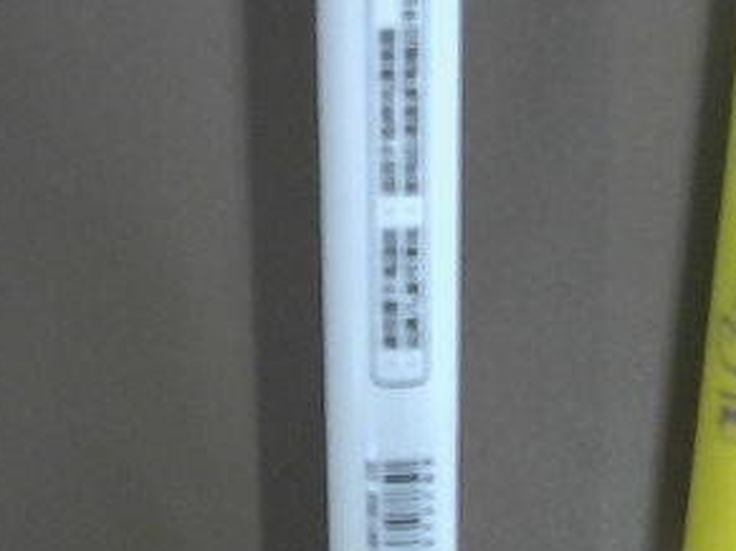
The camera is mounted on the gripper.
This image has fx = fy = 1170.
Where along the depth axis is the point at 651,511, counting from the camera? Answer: 16.1 cm
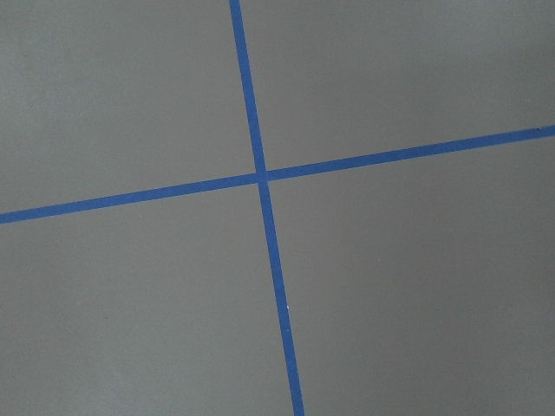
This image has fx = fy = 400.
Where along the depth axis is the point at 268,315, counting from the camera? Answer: 39.2 cm
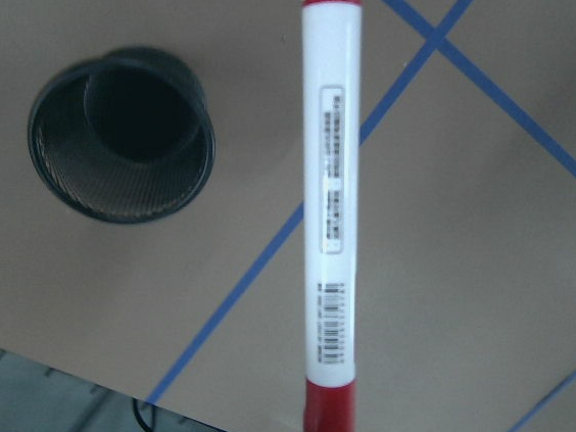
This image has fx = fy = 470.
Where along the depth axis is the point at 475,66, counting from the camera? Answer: 36.8 cm
